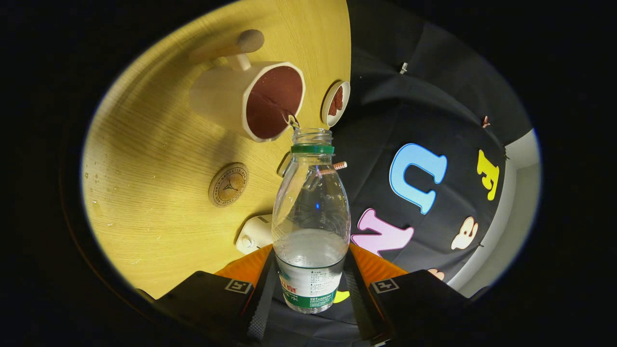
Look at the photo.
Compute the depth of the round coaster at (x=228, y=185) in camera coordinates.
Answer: 242 mm
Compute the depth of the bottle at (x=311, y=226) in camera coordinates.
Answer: 100 mm
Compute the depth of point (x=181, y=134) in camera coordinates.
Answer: 134 mm
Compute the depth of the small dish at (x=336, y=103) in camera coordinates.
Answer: 525 mm
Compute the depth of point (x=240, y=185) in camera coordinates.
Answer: 273 mm
